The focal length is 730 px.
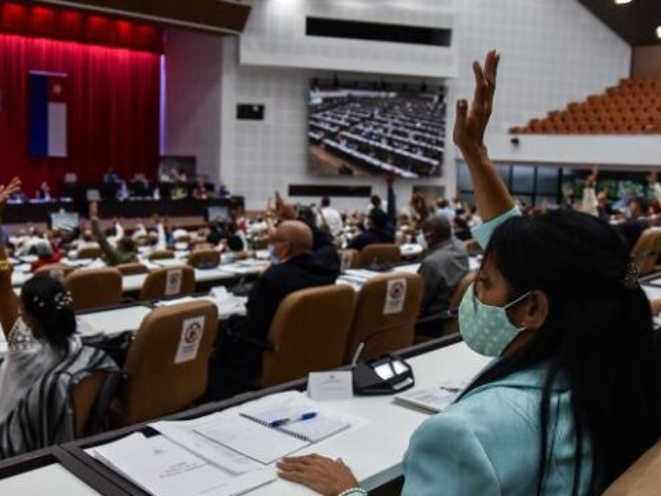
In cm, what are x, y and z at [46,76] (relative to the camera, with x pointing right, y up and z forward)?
(-650, 392, 1626)

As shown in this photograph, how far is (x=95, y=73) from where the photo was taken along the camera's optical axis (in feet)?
56.3

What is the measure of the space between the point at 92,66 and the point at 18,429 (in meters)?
16.3

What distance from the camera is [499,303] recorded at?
1383 mm

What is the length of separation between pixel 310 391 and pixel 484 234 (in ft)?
2.39

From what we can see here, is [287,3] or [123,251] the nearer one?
[123,251]

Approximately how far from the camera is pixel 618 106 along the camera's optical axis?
1905 centimetres

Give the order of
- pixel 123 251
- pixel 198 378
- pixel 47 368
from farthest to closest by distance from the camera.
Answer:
pixel 123 251, pixel 198 378, pixel 47 368

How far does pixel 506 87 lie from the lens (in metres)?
19.8

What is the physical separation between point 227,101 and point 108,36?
3253 mm

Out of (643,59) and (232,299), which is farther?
(643,59)

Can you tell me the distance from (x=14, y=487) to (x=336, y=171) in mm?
16437

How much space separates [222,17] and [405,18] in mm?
4884

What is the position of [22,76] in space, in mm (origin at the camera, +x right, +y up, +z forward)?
(-6973, 3889, 16089)

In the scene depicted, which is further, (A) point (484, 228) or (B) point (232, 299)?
(B) point (232, 299)

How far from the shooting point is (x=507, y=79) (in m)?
19.8

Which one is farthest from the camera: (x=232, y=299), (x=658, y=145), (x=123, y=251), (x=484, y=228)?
(x=658, y=145)

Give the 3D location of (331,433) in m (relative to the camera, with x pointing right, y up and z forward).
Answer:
(0.00, -0.49, 1.91)

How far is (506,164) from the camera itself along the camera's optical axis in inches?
762

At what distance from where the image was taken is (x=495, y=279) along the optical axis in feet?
4.55

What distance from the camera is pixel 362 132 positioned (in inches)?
706

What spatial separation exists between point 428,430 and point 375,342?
285cm

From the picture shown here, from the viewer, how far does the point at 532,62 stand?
2009cm
